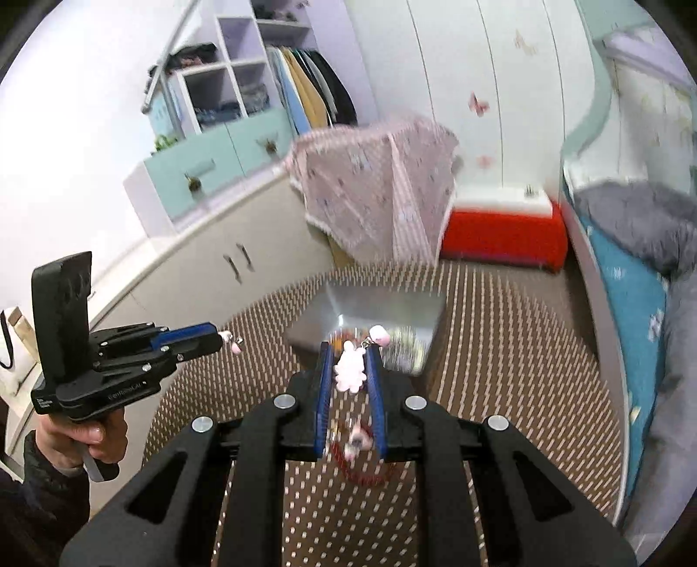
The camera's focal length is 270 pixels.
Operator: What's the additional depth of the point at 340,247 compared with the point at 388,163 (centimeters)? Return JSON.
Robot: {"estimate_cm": 40.4}
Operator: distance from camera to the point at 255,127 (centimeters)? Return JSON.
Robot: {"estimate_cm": 96.5}
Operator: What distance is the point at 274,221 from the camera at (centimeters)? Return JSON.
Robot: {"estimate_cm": 103.9}
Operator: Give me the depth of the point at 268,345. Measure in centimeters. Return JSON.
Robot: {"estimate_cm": 35.6}
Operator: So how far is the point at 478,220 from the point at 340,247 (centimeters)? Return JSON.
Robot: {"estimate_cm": 72.5}
